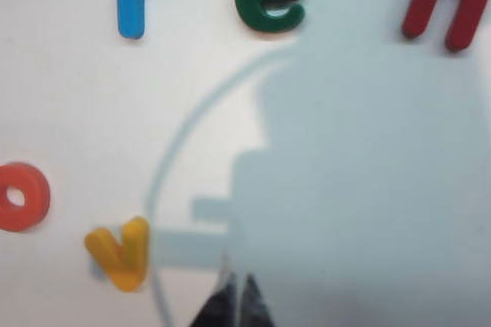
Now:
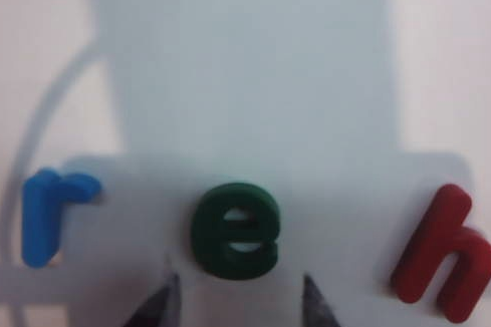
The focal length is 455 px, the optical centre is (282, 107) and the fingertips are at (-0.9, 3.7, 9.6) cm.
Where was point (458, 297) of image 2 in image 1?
[458, 25]
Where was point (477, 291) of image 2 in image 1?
[475, 17]
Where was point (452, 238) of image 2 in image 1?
out of view
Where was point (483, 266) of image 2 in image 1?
out of view
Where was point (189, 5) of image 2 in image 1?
out of view
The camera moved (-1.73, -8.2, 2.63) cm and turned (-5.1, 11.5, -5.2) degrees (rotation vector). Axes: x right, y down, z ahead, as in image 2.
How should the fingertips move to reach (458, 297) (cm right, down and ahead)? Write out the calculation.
In image 1: (458, 25)
Lens distortion: small
With the camera's turn undone = (458, 25) rotated by (5.1, -11.5, 5.2) degrees = (370, 0)
Disparity in y = 0 - 297 = -297 px
Pixels from centre = 0 - 107 = -107 px
Depth = (focal length * move down - pixels from centre * move ahead) / disparity = (455 * (-8.2) - (-107) * 2.63) / (-297) = (-3731 - (-281.41)) / (-297) = -3449.59 / (-297) = 11.6 cm
Right of the camera = (x - centre x) * depth / focal length = (458 - 282) * 11.6 / 455 = 4.5 cm
Down from the camera = (y - centre y) * depth / focal length = (297 - 107) * 11.6 / 455 = 4.8 cm
Offset = (right, down, depth) - fingertips = (4.5, 4.8, 11.6) - (-0.9, 3.7, 9.6) = (5.4, 1.1, 2.0) cm
Between the fingers? no
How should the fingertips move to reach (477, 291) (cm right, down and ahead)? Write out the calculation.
In image 1: (475, 17)
Lens distortion: small
With the camera's turn undone = (475, 17) rotated by (5.1, -11.5, 5.2) degrees = (386, -6)
Disparity in y = -6 - 291 = -297 px
Pixels from centre = -6 - 107 = -113 px
Depth = (focal length * move down - pixels from centre * move ahead) / disparity = (455 * (-8.2) - (-113) * 2.63) / (-297) = (-3731 - (-297.19)) / (-297) = -3433.81 / (-297) = 11.6 cm
Right of the camera = (x - centre x) * depth / focal length = (477 - 282) * 11.6 / 455 = 5.0 cm
Down from the camera = (y - centre y) * depth / focal length = (291 - 107) * 11.6 / 455 = 4.7 cm
Offset = (right, down, depth) - fingertips = (5.0, 4.7, 11.6) - (-0.9, 3.7, 9.6) = (5.9, 1.0, 2.0) cm
Between the fingers? no
